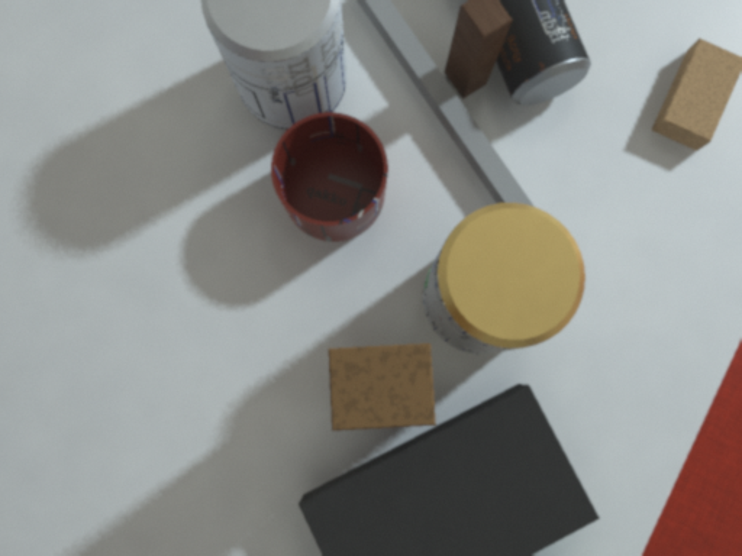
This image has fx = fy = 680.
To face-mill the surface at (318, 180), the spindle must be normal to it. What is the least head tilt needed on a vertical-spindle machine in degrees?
0 degrees

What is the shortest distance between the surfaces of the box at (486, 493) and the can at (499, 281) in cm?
2.4 centimetres

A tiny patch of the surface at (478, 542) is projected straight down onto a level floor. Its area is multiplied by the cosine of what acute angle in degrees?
0 degrees

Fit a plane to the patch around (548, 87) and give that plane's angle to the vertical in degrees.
0 degrees

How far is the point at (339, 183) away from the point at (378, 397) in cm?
19.3 centimetres

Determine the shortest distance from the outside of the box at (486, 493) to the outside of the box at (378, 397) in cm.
1.5 centimetres

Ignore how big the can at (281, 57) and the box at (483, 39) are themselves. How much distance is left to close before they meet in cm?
6.7 centimetres

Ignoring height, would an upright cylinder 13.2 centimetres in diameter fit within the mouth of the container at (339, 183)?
Nope

